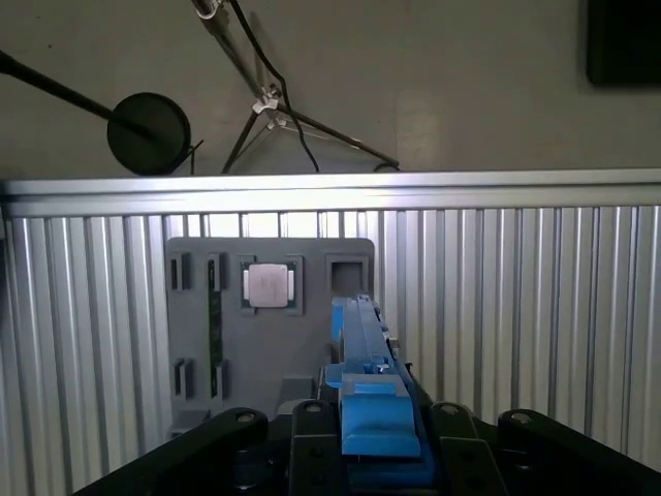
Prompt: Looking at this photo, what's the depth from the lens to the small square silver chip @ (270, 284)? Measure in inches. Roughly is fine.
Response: Roughly 15 in

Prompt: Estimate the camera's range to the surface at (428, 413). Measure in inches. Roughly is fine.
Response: Roughly 4 in

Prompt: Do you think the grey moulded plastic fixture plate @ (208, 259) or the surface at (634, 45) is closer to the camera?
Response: The grey moulded plastic fixture plate @ (208, 259)

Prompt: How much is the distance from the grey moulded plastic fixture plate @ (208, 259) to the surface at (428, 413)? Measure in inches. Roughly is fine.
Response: Roughly 12 in

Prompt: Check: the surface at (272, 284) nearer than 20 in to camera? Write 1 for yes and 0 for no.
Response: 1

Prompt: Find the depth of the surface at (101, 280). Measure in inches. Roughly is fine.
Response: Roughly 16 in

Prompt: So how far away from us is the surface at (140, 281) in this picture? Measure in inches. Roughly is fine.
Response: Roughly 16 in

